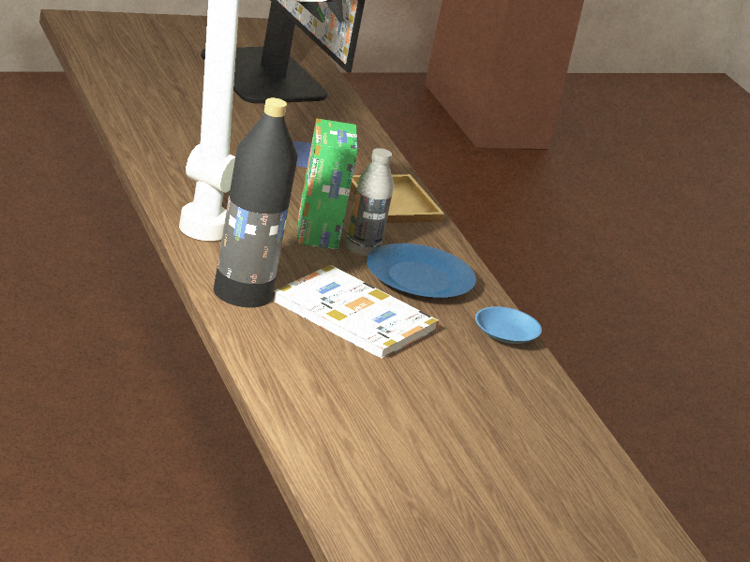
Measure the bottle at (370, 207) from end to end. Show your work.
True size ~ 17.1 cm
Edges: (361, 254), (382, 149)
Apparent size = sqrt((382 - 361)**2 + (254 - 149)**2) = 107 px
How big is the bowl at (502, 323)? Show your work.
True size ~ 9.9 cm
Edges: (476, 317), (540, 333)
Apparent size = sqrt((540 - 476)**2 + (333 - 317)**2) = 66 px
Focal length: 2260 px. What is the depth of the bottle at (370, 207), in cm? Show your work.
Depth = focal length * true size / apparent size = 2260 * 17.1 / 107 = 361.2 cm
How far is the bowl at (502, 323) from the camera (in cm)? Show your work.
Depth = focal length * true size / apparent size = 2260 * 9.9 / 66 = 339.0 cm
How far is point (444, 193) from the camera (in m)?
5.830
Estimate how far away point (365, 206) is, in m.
3.493
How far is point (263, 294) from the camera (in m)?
3.316
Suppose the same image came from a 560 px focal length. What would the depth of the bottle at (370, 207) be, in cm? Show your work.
Depth = focal length * true size / apparent size = 560 * 17.1 / 107 = 89.5 cm
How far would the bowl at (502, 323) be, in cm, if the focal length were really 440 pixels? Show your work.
Depth = focal length * true size / apparent size = 440 * 9.9 / 66 = 66.0 cm
